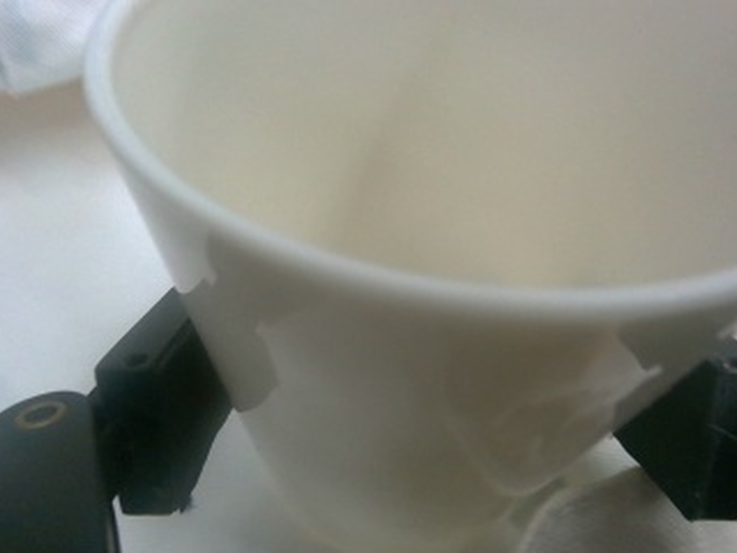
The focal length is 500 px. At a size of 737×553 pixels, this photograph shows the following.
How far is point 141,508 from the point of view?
0.07 metres

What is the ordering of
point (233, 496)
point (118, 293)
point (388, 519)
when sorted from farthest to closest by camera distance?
point (118, 293), point (233, 496), point (388, 519)

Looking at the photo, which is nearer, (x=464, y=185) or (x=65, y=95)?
(x=464, y=185)

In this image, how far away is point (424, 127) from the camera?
10.1cm

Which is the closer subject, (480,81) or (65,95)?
(480,81)

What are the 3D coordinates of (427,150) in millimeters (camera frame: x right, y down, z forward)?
(12, -26, 105)

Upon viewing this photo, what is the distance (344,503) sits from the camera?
77mm

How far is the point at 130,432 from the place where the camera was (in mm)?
68

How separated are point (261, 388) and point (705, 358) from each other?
63 millimetres

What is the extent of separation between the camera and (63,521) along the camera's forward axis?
0.152 ft

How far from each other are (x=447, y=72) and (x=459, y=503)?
75mm

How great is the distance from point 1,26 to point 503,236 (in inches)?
5.33

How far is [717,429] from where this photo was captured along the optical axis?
0.07 m

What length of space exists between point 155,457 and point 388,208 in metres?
0.07

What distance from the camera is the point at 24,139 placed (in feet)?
0.50

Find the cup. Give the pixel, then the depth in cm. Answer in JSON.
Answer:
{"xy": [475, 231], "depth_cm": 11.6}

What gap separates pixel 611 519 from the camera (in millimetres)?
92

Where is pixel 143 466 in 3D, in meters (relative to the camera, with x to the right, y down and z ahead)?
(-0.032, 0.027, 0.070)
